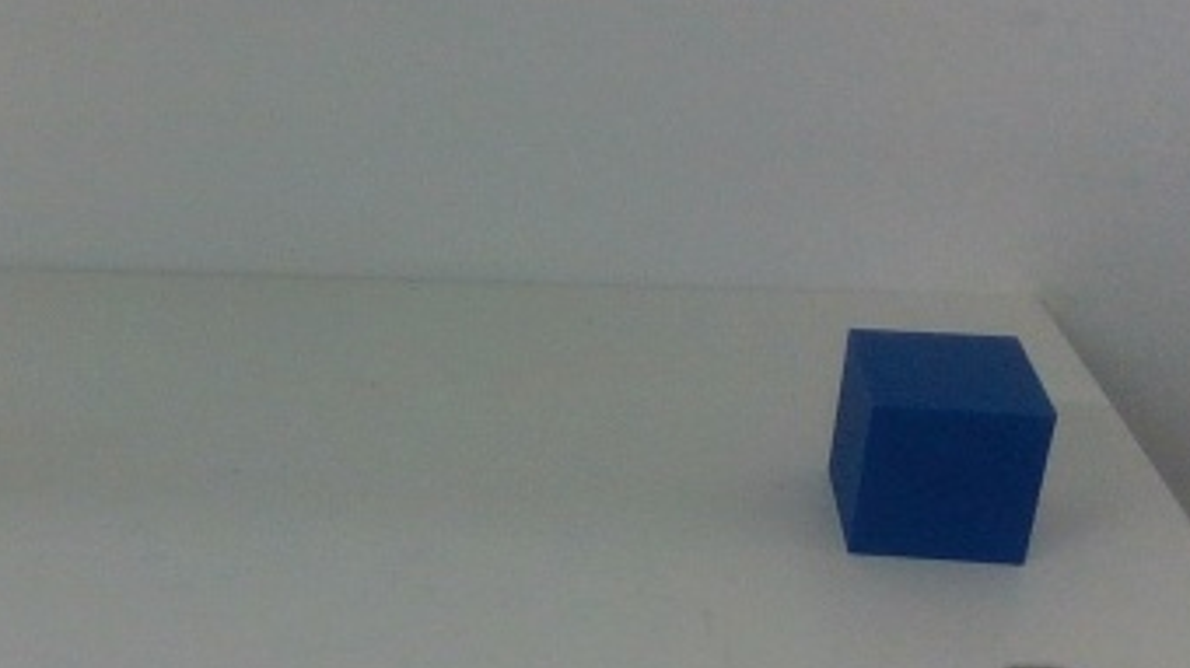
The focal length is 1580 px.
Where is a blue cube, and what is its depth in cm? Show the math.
Pixel: (943, 435)
Opposite edges: (934, 558), (950, 335)
Size in pixels = √((950 - 934)² + (558 - 335)²) = 224 px
True size ≈ 6.8 cm
Distance = focal length · true size / size in pixels = 1580 · 6.8 / 224 = 48.0 cm
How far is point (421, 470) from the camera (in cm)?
51.7
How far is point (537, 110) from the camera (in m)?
0.625
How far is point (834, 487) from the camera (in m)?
0.501
